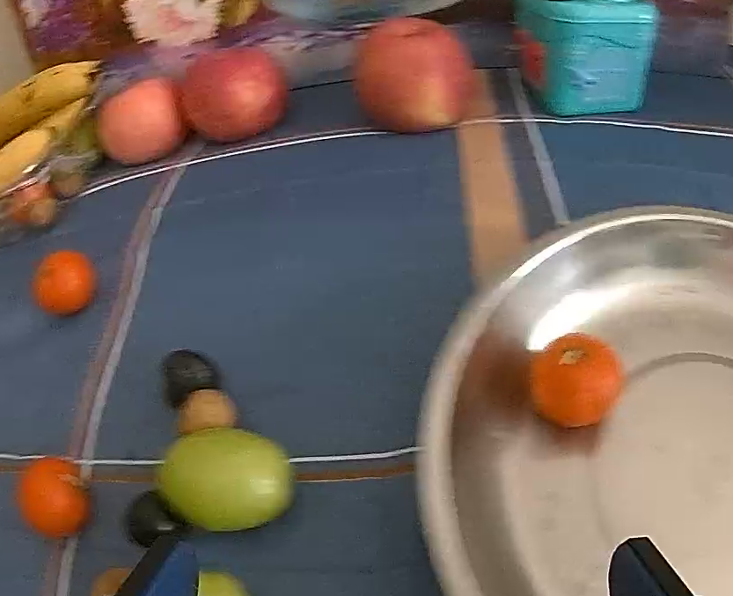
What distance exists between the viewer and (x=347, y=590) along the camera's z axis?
6.71 inches

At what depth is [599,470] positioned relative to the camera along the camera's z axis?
0.593ft

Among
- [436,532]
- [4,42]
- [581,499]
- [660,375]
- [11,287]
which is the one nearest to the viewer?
[436,532]

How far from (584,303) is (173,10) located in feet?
1.20

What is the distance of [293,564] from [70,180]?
1.100 feet

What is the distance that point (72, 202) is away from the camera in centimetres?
37.4

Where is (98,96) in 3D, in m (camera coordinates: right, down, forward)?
(-0.214, -0.171, 0.378)

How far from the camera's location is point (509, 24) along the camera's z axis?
0.36 metres

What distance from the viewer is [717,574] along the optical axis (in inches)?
5.69

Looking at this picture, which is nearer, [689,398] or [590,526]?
[590,526]

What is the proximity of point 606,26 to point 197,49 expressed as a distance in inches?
11.71

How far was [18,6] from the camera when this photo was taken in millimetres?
344

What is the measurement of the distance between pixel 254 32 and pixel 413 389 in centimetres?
31.3

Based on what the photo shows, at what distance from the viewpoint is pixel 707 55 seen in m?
0.34

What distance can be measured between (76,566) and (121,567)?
36mm

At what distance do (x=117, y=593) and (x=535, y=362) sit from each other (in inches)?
6.43

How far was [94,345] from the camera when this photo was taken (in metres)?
0.27

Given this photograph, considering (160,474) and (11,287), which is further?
(11,287)

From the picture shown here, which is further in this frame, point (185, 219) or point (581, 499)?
point (185, 219)

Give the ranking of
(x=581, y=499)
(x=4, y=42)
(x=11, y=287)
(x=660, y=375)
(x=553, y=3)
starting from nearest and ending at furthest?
(x=581, y=499) < (x=660, y=375) < (x=553, y=3) < (x=11, y=287) < (x=4, y=42)

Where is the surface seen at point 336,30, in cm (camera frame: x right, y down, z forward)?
(-2.5, -20.5, 37.4)

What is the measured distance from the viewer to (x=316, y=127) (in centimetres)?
35.8

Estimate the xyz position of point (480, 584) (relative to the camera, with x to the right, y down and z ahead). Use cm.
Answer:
(3.4, 8.4, 14.1)
